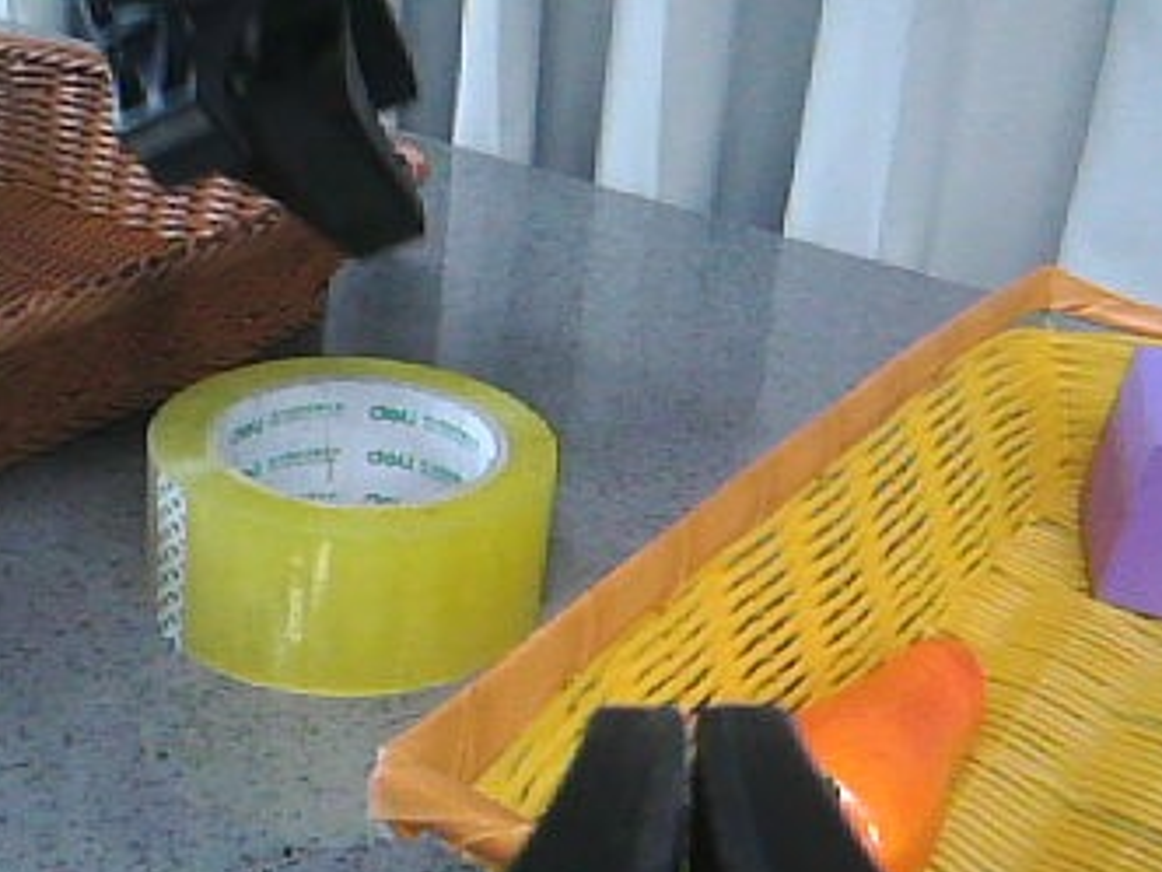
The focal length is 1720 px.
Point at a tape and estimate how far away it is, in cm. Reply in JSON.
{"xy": [292, 460], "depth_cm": 51.0}
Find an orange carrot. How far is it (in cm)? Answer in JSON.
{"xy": [890, 740], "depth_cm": 38.1}
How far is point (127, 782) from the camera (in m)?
0.404
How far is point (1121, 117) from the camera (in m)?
0.751
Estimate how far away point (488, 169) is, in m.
0.847
